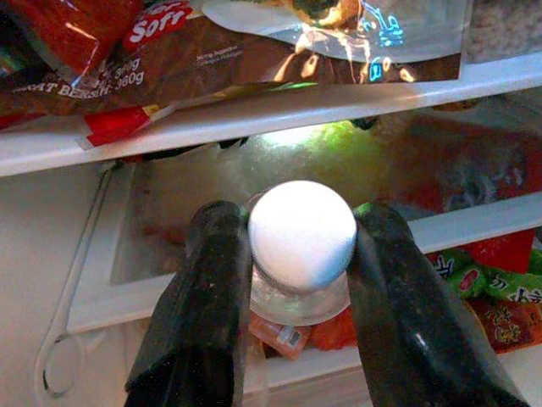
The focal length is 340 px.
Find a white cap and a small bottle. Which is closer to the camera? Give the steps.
White cap: at (301, 224), depth: about 8.7 cm
Small bottle: at (286, 339), depth: about 43.0 cm
Comparison: 8.7 < 43.0
Closer: white cap
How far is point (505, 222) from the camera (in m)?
0.32
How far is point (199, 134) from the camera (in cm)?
17.9
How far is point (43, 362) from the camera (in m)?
0.24
